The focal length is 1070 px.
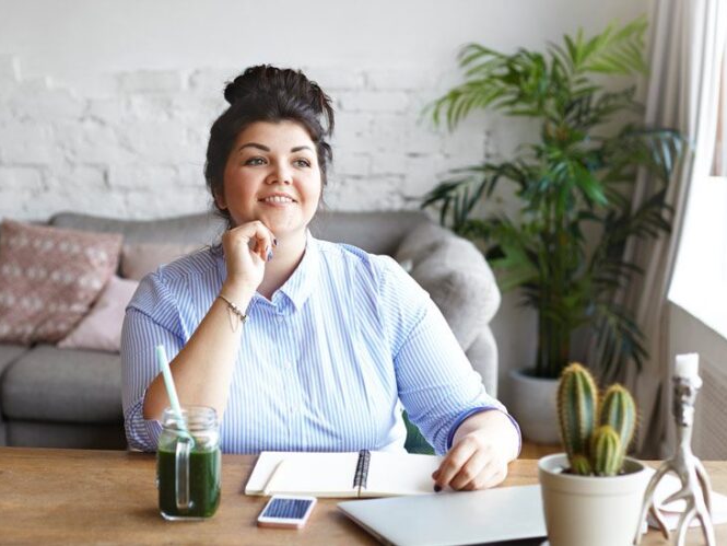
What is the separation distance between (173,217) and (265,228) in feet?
8.77

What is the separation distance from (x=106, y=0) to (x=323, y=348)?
292 centimetres

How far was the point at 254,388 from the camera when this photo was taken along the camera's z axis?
1713 mm

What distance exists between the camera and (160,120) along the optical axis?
14.1ft

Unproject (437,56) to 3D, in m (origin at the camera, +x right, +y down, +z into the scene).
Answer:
(0.29, -0.85, 4.23)

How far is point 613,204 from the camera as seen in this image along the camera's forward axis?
4107 mm

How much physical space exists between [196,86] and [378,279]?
2661 mm

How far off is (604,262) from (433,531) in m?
2.82

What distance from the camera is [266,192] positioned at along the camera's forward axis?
176cm

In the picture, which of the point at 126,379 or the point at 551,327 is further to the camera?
the point at 551,327

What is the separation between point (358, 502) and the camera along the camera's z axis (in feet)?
4.40

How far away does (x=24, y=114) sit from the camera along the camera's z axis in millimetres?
4326

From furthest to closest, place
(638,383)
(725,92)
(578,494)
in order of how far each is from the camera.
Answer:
(638,383), (725,92), (578,494)

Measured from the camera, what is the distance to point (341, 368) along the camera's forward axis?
176cm

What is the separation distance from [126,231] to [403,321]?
2546 mm

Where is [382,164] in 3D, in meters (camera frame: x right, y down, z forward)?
(0.07, -0.43, 4.29)

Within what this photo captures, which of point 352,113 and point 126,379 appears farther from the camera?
point 352,113

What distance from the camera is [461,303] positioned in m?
2.97

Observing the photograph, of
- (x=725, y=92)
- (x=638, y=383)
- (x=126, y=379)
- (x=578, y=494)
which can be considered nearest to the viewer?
(x=578, y=494)

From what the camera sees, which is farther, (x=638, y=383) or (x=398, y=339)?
(x=638, y=383)

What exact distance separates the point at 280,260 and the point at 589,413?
0.82m

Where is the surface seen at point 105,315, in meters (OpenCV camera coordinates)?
(-0.89, 0.15, 3.71)

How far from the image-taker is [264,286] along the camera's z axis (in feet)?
5.96
